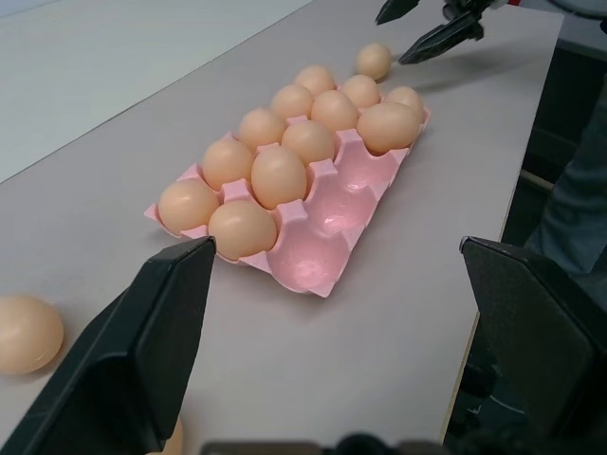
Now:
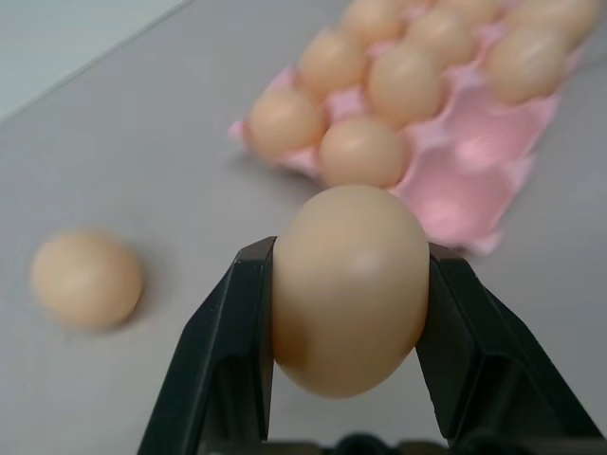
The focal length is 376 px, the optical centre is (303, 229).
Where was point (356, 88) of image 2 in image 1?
[243, 180]
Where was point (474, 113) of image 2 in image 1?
[334, 194]
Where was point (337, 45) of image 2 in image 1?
[228, 149]
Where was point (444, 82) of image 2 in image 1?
[308, 174]
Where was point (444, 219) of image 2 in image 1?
[310, 274]
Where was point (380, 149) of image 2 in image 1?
[251, 224]
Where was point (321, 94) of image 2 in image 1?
[217, 184]
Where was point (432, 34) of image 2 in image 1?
[299, 139]
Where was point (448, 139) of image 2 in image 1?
[306, 214]
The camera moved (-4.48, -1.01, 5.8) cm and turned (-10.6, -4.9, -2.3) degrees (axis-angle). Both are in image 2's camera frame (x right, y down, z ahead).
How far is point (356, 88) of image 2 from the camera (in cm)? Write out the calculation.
Same point in image 1: (243, 180)
Lens distortion: small
Corrected for the turn = (243, 180) rotated by (10.6, 4.9, 2.3) degrees = (277, 106)
Shift in x = 277 − 356 = -79 px
Pixels from centre = 277 − 303 = -26 px
Depth = (focal length × move right − pixels from centre × move ahead) / shift = (376 × (-4.48) − (-26) × 5.8) / (-79) = (-1684.48 − (-150.8)) / (-79) = -1533.68 / (-79) = 19.4 cm
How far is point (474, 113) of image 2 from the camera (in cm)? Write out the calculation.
Same point in image 1: (334, 194)
Lens distortion: small
Corrected for the turn = (334, 194) rotated by (10.6, 4.9, 2.3) degrees = (371, 123)
Shift in x = 371 − 474 = -103 px
Pixels from centre = 371 − 303 = 68 px
Depth = (focal length × move right − pixels from centre × move ahead) / shift = (376 × (-4.48) − 68 × 5.8) / (-103) = (-1684.48 − 394.4) / (-103) = -2078.88 / (-103) = 20.2 cm
